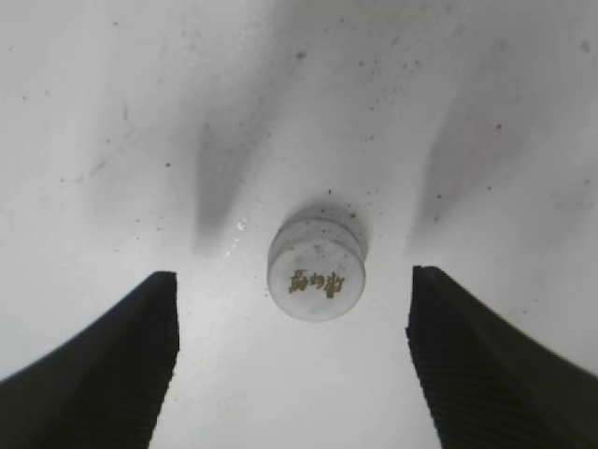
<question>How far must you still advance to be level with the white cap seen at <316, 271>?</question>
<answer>The white cap seen at <316, 271>: 1.0 cm.</answer>
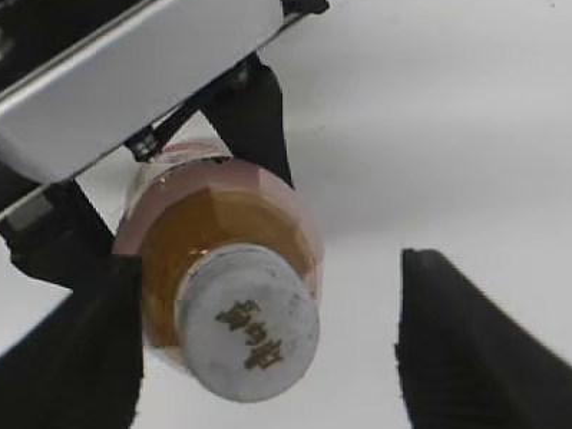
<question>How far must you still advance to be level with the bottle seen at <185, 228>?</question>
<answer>The bottle seen at <185, 228>: 3.3 cm.</answer>
